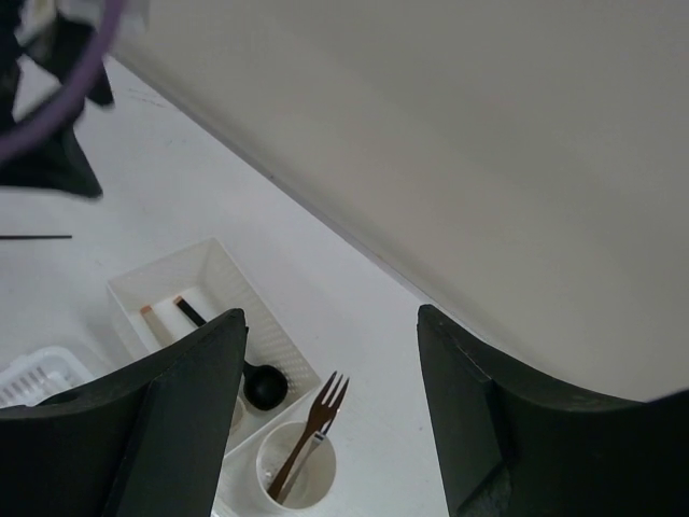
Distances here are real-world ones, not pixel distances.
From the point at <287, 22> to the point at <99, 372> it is 45.8 centimeters.
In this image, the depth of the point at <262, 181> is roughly 66.5 centimeters.
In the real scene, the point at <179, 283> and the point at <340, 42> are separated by 34.1 centimeters, point to point.
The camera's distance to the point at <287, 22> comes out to 52.3 centimeters.
